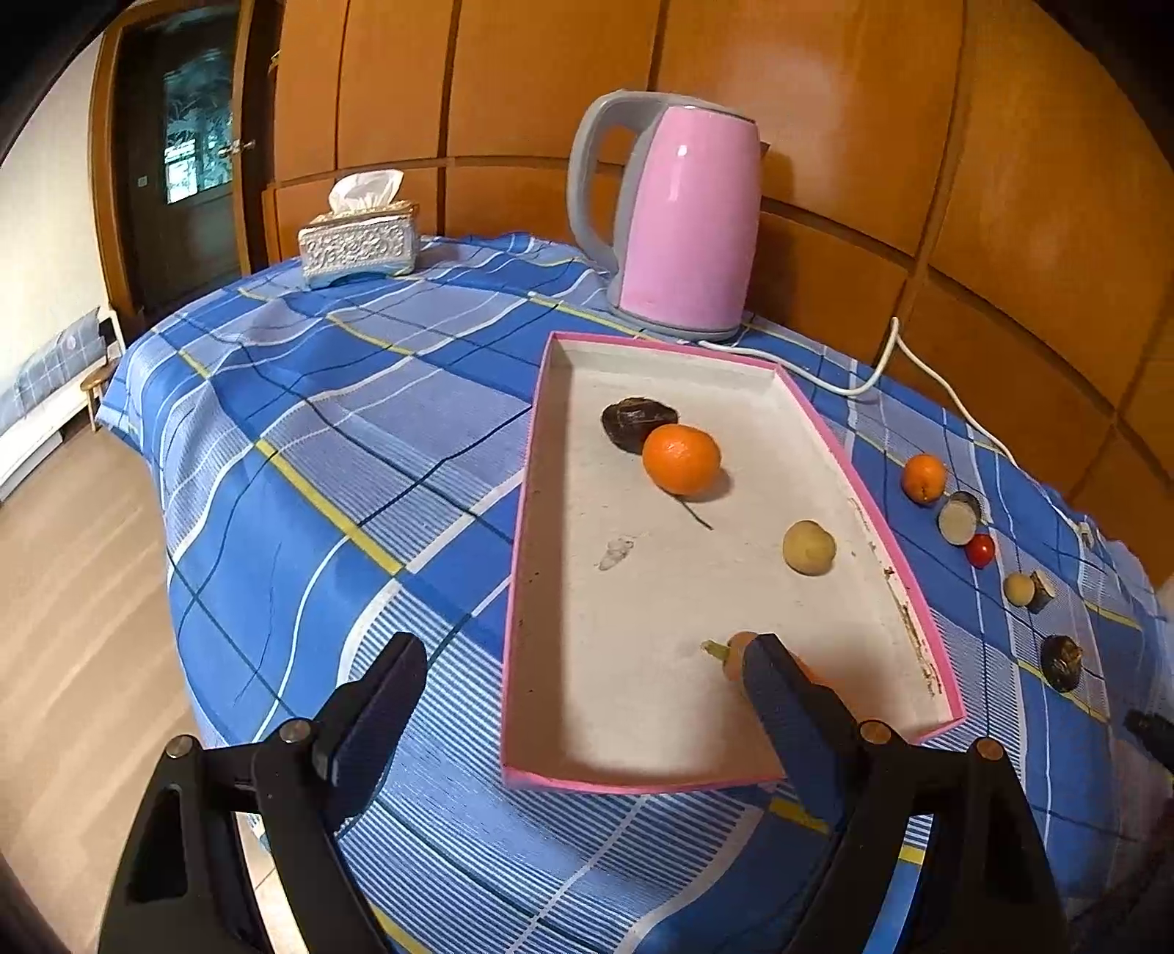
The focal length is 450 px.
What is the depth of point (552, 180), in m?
0.546
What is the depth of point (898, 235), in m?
0.357
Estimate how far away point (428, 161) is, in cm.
60.0
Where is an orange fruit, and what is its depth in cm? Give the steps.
Location: (682, 459)
Edges: (642, 450), (719, 470)
Span in the image = sqrt((719 - 642)^2 + (470 - 450)^2) = 80 px
Physical span ≈ 4.0 cm
Depth = focal length * physical span / span in the image = 450 * 4.0 / 80 = 22.5 cm
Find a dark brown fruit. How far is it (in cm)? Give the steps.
Location: (629, 419)
Edges: (610, 440), (657, 402)
Span in the image = sqrt((657 - 610)^2 + (440 - 402)^2) = 60 px
Physical span ≈ 3.5 cm
Depth = focal length * physical span / span in the image = 450 * 3.5 / 60 = 26.2 cm
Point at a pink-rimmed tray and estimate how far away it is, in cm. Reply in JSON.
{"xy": [613, 697], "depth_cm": 15.6}
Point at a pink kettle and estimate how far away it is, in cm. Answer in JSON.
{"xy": [679, 263], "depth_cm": 35.4}
